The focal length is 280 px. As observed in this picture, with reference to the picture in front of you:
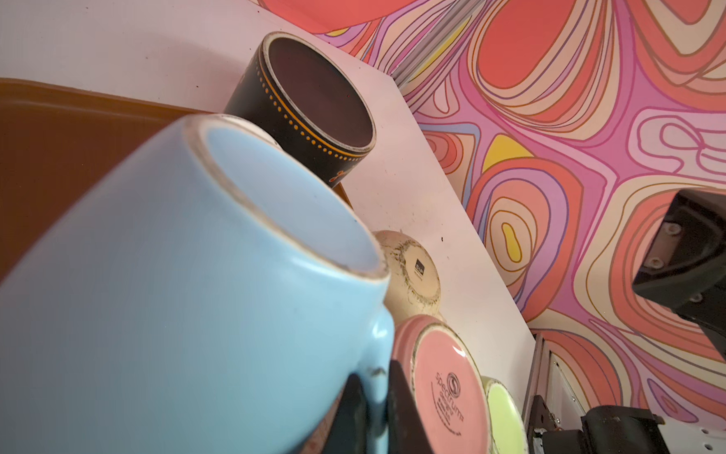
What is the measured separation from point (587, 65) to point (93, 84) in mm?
764

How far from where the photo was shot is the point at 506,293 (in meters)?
0.607

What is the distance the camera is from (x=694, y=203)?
145mm

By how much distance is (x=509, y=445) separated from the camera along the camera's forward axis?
18.8 cm

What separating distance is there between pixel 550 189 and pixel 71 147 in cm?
74.1

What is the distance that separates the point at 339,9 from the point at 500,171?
486 mm

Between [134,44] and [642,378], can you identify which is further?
[642,378]

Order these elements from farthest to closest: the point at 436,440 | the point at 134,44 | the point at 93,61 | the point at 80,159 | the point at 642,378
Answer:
the point at 642,378, the point at 134,44, the point at 93,61, the point at 80,159, the point at 436,440

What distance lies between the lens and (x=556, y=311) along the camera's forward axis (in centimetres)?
63.1

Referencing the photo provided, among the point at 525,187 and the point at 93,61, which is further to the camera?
the point at 525,187

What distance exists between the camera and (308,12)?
0.508 m

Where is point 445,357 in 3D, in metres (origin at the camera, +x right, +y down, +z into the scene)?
(0.049, 0.072, 0.163)

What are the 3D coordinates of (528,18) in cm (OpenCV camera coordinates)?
(36.9, -43.2, 58.9)

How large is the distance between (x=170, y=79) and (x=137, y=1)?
8.8 centimetres

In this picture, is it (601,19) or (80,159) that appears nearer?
(80,159)

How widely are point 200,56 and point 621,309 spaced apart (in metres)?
0.829

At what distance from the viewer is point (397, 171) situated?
1.653ft

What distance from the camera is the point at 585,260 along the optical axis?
58.3 cm

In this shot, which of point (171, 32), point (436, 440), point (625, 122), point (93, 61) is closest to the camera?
point (436, 440)

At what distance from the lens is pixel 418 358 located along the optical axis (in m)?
0.144

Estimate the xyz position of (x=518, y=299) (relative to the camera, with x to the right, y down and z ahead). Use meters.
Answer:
(0.391, 0.169, 0.678)

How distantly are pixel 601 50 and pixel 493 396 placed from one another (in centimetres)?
66.6

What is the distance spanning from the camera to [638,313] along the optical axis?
1.777 ft
